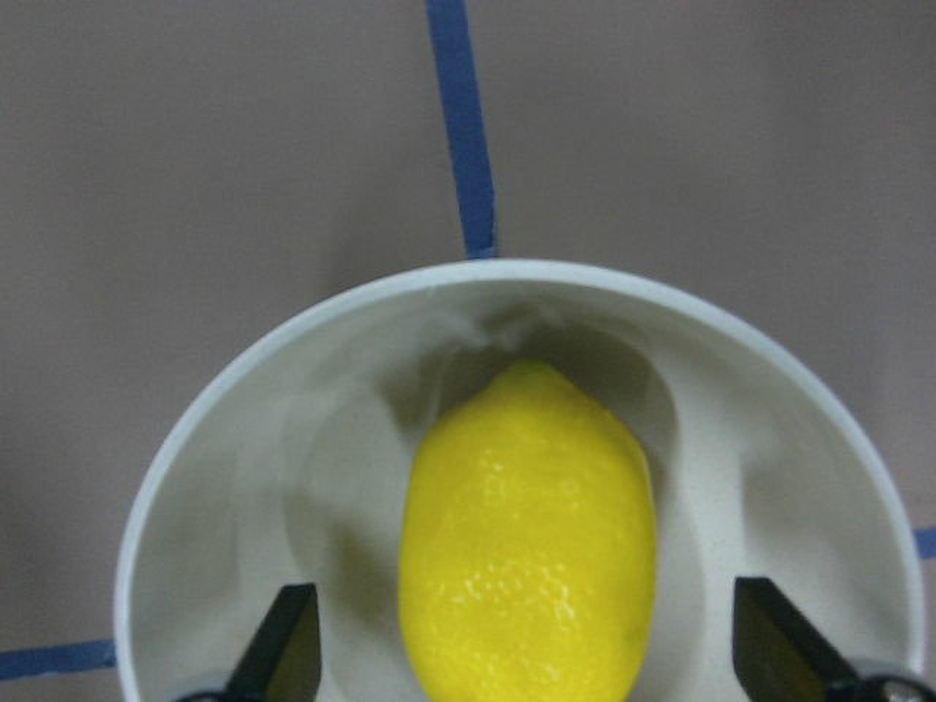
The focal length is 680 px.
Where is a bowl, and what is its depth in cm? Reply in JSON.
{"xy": [221, 483], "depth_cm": 14.3}
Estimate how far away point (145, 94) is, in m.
0.178
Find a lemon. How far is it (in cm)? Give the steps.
Location: (527, 546)
Edges: (402, 531), (654, 531)
Apparent size = 654 − 402 = 252 px
True size ≈ 5.5 cm
Depth = focal length × true size ÷ apparent size = 680 × 5.5 ÷ 252 = 14.8 cm
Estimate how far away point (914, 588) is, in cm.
12.2
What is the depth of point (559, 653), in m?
0.136
